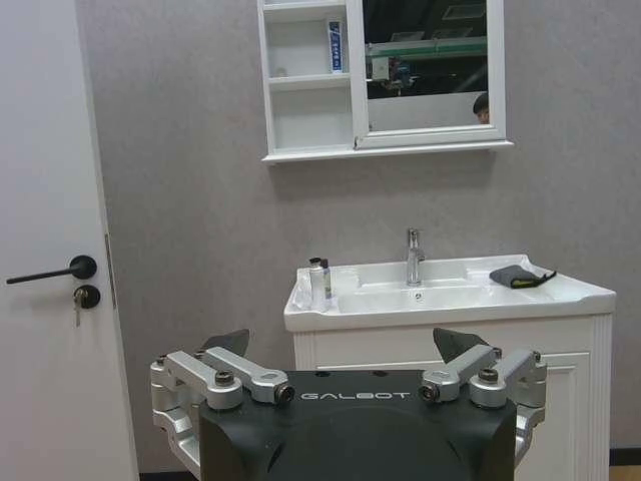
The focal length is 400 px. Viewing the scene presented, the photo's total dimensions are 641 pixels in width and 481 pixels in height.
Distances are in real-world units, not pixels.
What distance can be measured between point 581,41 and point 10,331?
5.916ft

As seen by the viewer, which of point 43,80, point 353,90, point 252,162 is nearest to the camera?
point 43,80

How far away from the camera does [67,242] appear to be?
0.812 metres

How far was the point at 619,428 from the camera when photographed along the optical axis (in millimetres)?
1452

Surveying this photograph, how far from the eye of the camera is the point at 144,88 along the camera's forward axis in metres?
1.311

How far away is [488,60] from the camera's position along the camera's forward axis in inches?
47.33

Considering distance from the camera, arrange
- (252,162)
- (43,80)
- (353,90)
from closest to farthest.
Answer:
(43,80)
(353,90)
(252,162)

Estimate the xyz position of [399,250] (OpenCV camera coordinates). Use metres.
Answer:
(0.266, 0.016, 1.373)

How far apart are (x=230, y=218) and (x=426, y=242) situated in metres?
0.685

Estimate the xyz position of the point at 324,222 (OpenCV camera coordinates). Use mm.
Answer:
(3, -78, 1364)

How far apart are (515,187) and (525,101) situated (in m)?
0.290

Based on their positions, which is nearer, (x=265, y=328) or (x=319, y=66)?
(x=319, y=66)

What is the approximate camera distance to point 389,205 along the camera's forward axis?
1356mm

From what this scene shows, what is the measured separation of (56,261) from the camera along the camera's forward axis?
0.812 meters

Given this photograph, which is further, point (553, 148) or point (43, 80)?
point (553, 148)

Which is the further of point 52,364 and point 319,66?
point 319,66

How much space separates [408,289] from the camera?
4.227 ft

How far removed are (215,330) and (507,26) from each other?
143.6cm

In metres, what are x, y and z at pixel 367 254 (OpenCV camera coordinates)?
(0.154, 0.030, 1.376)

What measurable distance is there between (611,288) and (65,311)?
166.7cm

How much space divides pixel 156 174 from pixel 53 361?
28.01 inches

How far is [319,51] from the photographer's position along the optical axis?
1.271 meters

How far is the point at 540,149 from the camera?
1331 millimetres
